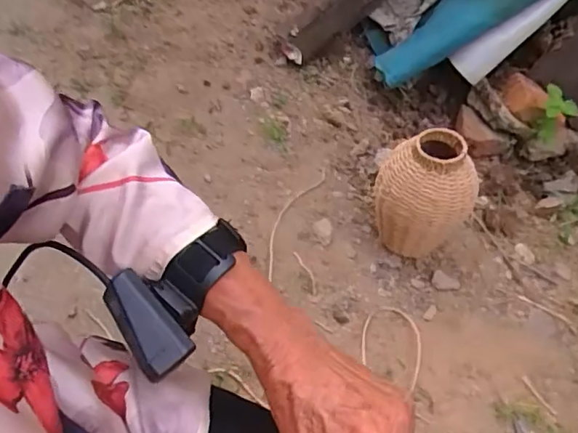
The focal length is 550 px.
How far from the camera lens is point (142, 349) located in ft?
1.141

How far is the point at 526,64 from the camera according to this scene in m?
1.267

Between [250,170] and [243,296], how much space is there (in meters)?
0.907

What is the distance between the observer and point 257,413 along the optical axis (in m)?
0.454

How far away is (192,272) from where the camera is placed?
354mm

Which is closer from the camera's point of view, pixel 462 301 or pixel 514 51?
pixel 462 301

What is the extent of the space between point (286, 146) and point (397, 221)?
1.305 ft

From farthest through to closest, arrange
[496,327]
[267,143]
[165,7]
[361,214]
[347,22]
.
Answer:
[165,7] > [347,22] > [267,143] > [361,214] > [496,327]

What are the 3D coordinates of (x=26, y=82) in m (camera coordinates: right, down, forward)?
(-0.148, -0.076, 0.311)

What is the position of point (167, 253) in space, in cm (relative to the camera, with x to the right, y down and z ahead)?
(-8.0, 2.5, 36.0)

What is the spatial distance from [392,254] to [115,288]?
807 millimetres

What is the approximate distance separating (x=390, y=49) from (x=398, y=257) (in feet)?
2.019

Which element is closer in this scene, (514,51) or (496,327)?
(496,327)

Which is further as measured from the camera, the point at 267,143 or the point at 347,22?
the point at 347,22

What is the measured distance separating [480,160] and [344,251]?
0.478 m

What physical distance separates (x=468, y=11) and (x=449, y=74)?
152mm

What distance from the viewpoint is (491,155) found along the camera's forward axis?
1.335 metres

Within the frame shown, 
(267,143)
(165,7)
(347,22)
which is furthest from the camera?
(165,7)

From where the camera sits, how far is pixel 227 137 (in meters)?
1.295

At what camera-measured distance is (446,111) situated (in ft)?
4.619

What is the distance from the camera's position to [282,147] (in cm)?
127.0

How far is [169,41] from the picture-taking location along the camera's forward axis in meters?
1.493

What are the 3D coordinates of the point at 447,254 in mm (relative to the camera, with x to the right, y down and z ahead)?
(311, 75, 1080)
